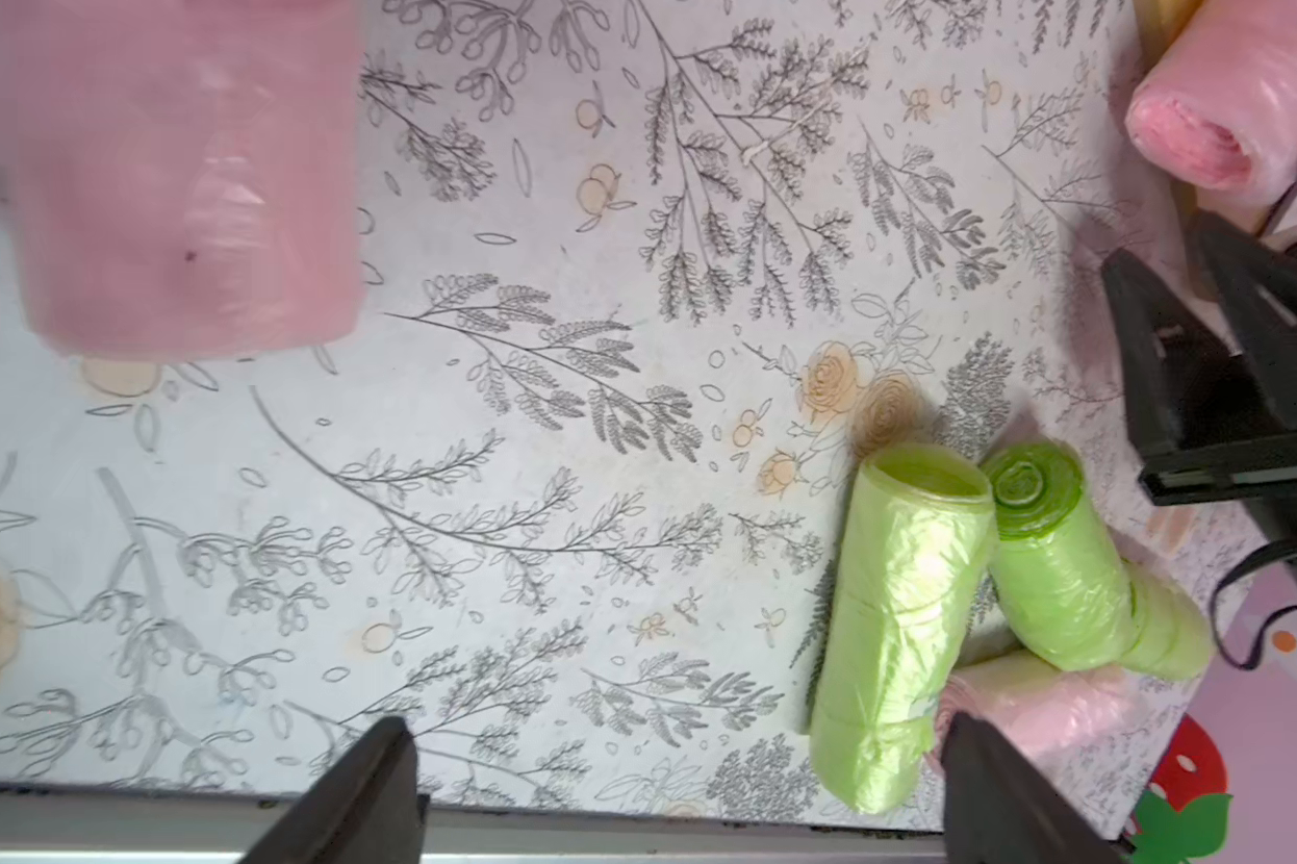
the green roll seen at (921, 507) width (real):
5.0 cm
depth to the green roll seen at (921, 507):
25.5 cm
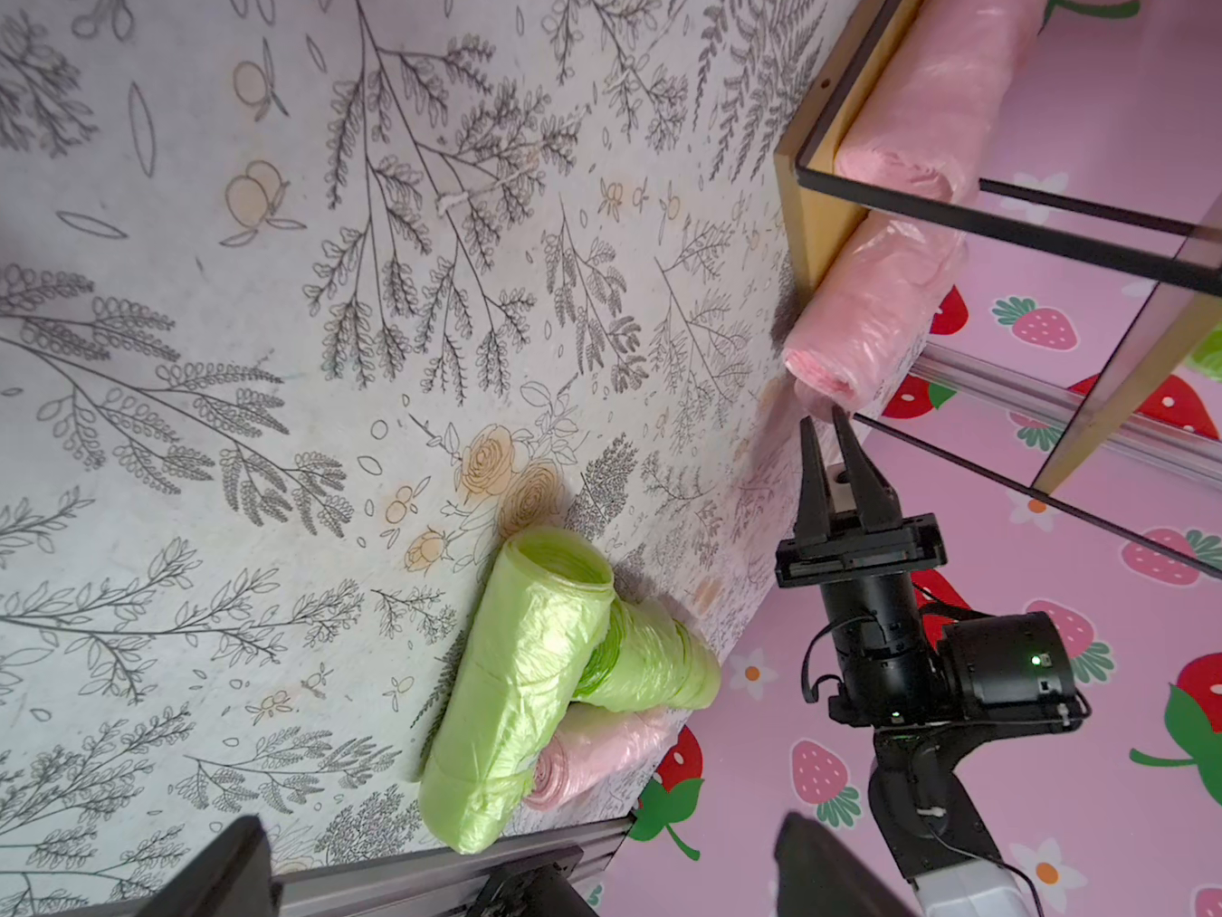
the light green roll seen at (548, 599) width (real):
4.8 cm
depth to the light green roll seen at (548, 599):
23.6 cm
